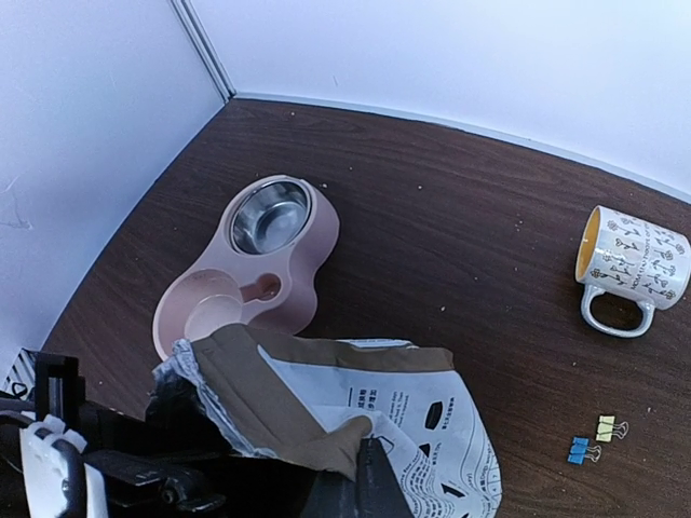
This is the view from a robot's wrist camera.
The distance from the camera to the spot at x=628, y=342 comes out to 317 mm.
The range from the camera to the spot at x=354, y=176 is 527 mm.
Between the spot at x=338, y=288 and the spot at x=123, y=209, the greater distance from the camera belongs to the spot at x=123, y=209.
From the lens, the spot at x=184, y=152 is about 673 mm away.
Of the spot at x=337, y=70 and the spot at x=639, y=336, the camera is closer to the spot at x=639, y=336.
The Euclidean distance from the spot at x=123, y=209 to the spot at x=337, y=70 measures 502 mm.
